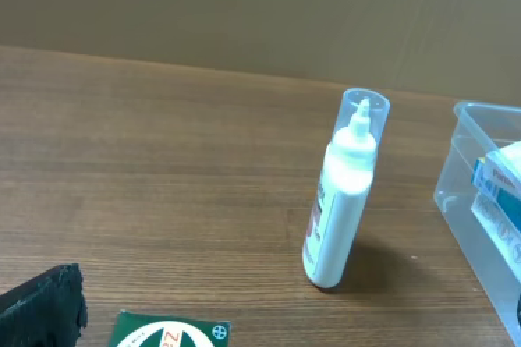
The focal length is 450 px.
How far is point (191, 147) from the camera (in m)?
0.434
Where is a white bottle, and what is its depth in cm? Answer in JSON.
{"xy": [351, 152], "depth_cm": 27.5}
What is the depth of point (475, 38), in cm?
63.0
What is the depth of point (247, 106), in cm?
52.6
